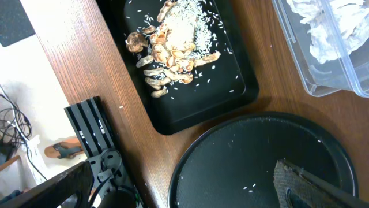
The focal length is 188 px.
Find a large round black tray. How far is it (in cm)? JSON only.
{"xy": [242, 145], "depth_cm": 35.9}
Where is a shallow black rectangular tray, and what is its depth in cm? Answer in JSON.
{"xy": [193, 108], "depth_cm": 35.2}
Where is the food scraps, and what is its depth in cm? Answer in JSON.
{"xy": [174, 46], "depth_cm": 32.7}
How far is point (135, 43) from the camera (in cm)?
30.5
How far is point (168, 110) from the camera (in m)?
0.353
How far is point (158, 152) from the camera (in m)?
0.367
